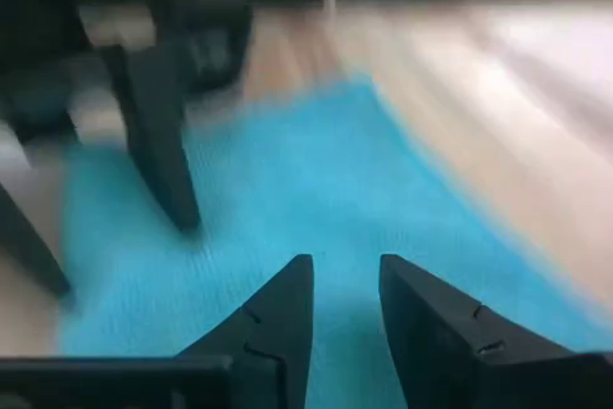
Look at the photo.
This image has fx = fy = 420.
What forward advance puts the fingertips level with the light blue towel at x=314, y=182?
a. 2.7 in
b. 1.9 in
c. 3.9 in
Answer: a.
